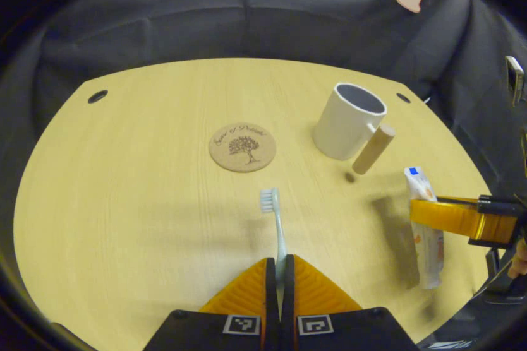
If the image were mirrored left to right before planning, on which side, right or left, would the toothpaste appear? left
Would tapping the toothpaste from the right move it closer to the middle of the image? yes
